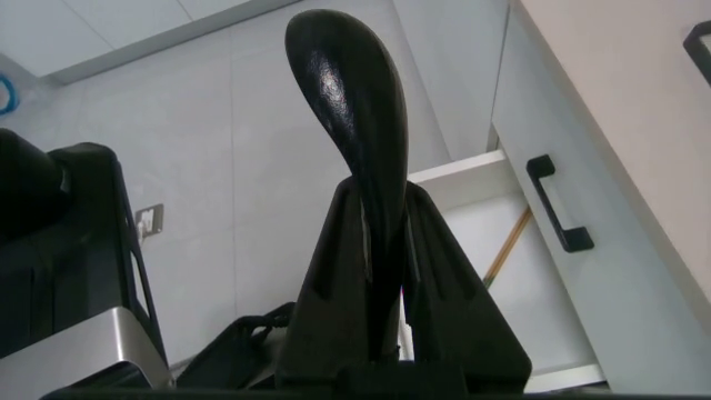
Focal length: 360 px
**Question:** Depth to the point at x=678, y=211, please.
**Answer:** 21.5 centimetres

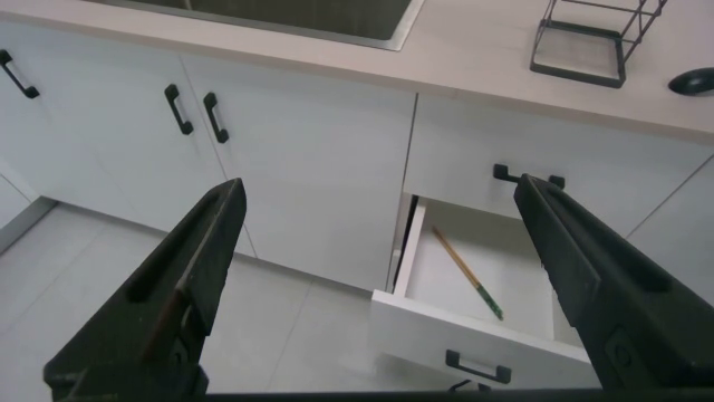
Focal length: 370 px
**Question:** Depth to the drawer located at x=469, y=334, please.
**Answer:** 54.7 centimetres

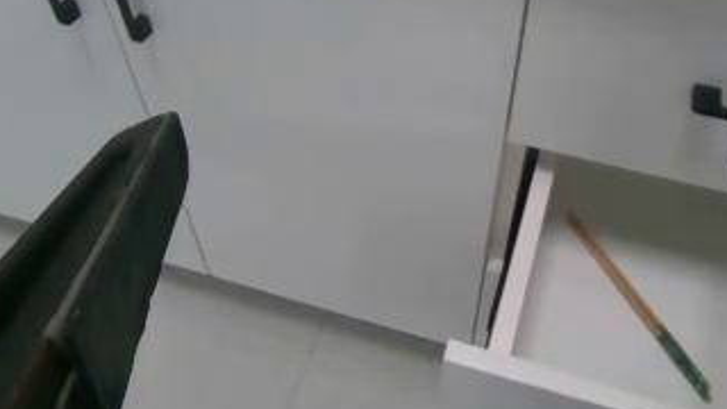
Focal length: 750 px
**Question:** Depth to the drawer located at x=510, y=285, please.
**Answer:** 63.6 centimetres

